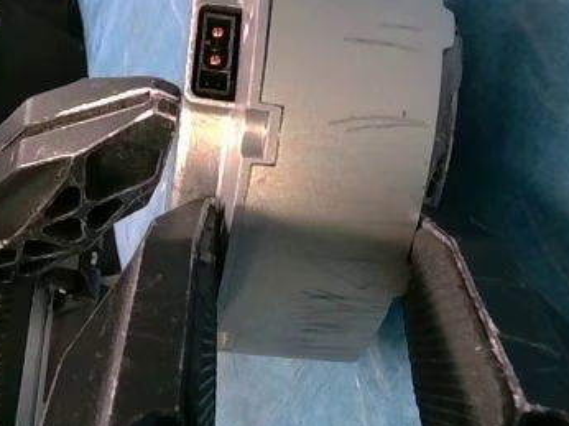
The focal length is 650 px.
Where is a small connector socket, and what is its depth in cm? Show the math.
Position in the image: (217, 50)
Endpoints: (212, 98), (218, 8)
Apparent size = √((218 − 212)² + (98 − 8)²) = 90 px
Real size ≈ 1.4 cm
Depth = focal length × real size / apparent size = 650 × 1.4 / 90 = 10.1 cm
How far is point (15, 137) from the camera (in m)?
0.133
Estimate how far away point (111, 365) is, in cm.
6.4
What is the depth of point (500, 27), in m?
0.111
